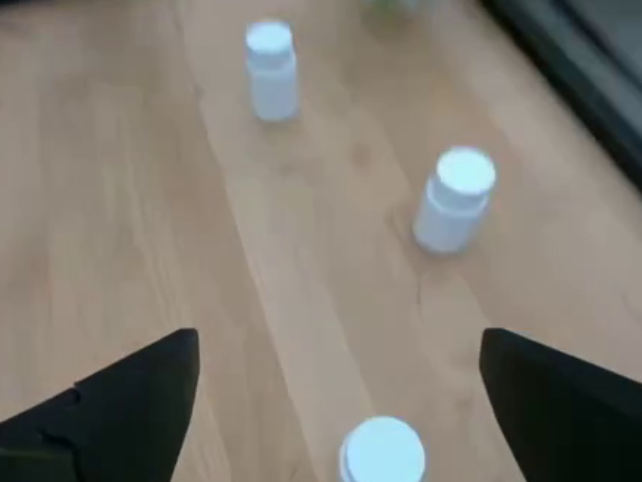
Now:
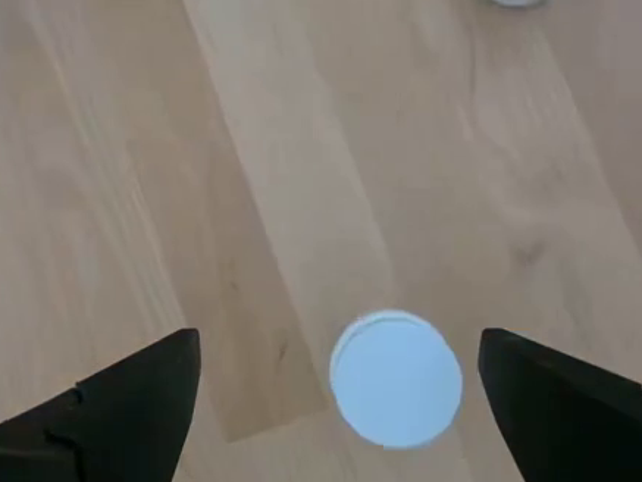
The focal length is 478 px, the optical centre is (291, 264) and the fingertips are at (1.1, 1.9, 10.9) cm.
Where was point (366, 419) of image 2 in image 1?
[371, 475]
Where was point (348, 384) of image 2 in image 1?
[361, 452]
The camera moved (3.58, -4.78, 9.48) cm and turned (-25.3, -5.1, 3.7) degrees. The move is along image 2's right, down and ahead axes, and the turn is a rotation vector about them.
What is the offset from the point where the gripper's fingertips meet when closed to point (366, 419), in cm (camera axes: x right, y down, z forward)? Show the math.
Same point in image 1: (371, 475)
Lens distortion: small
With the camera's turn undone = (371, 475) rotated by (25.3, 5.1, -3.7) degrees = (414, 247)
Parallax in y = 247 − 419 = -172 px
Pixels from centre = 247 − 264 = -17 px
Depth = (focal length × move down − pixels from centre × move ahead) ÷ parallax = (478 × (-4.78) − (-17) × 9.48) ÷ (-172) = (-2284.84 − (-161.16)) ÷ (-172) = -2123.68 ÷ (-172) = 12.3 cm
Right of the camera = (x − centre x) × depth ÷ focal length = (366 − 291) × 12.3 ÷ 478 = 1.9 cm
Down from the camera = (y − centre y) × depth ÷ focal length = (419 − 264) × 12.3 ÷ 478 = 4.0 cm
From the fingertips = (right, down, depth) − fingertips = (1.9, 4.0, 12.3) − (1.1, 1.9, 10.9) = (0.8, 2.1, 1.4) cm
Between the fingers? no
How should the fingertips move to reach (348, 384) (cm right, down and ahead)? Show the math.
Same point in image 1: (361, 452)
Lens distortion: small
With the camera's turn undone = (361, 452) rotated by (25.3, 5.1, -3.7) degrees = (404, 227)
Parallax in y = 227 − 384 = -157 px
Pixels from centre = 227 − 264 = -37 px
Depth = (focal length × move down − pixels from centre × move ahead) ÷ parallax = (478 × (-4.78) − (-37) × 9.48) ÷ (-157) = (-2284.84 − (-350.76)) ÷ (-157) = -1934.08 ÷ (-157) = 12.3 cm
Right of the camera = (x − centre x) × depth ÷ focal length = (348 − 291) × 12.3 ÷ 478 = 1.5 cm
Down from the camera = (y − centre y) × depth ÷ focal length = (384 − 264) × 12.3 ÷ 478 = 3.1 cm
From the fingertips = (right, down, depth) − fingertips = (1.5, 3.1, 12.3) − (1.1, 1.9, 10.9) = (0.4, 1.2, 1.4) cm
Between the fingers? maybe
